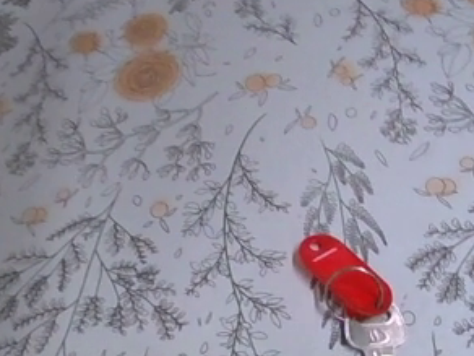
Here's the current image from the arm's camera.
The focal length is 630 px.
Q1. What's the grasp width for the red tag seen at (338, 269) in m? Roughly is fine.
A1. Approx. 0.02 m

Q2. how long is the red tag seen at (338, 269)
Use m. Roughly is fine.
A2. Approx. 0.05 m

